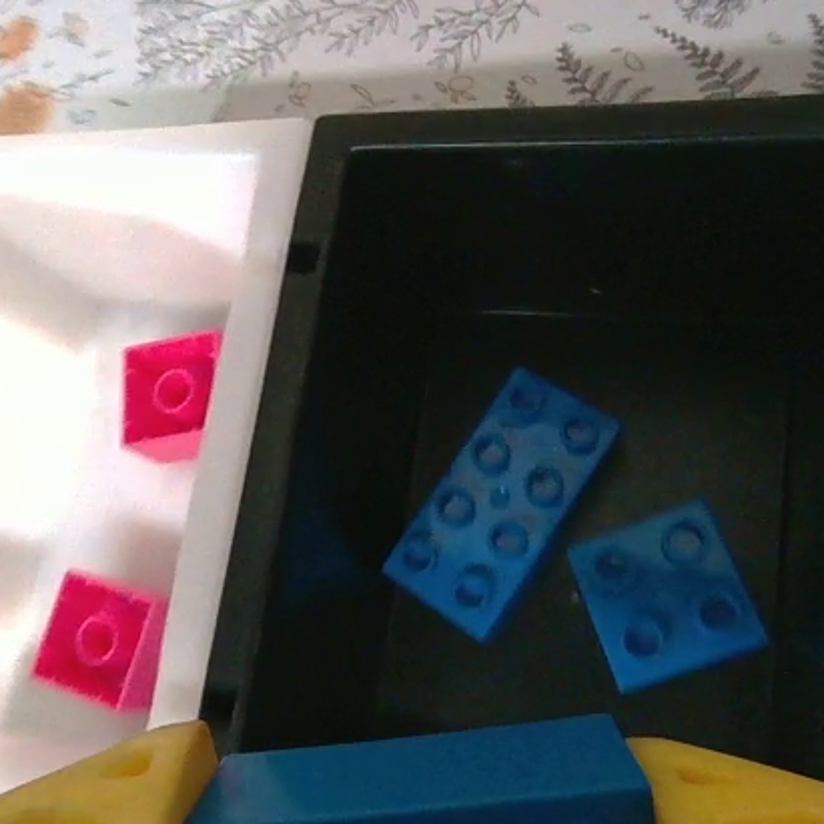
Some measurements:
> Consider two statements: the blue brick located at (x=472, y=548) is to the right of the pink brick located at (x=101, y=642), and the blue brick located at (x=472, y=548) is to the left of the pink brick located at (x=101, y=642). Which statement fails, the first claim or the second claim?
The second claim.
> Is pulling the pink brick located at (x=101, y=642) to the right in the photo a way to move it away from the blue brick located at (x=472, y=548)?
No.
